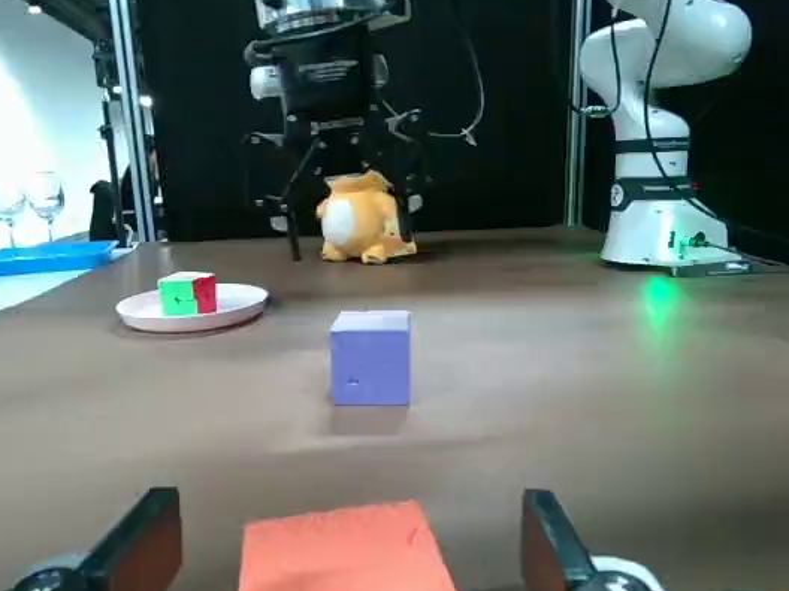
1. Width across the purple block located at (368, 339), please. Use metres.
around 0.058 metres
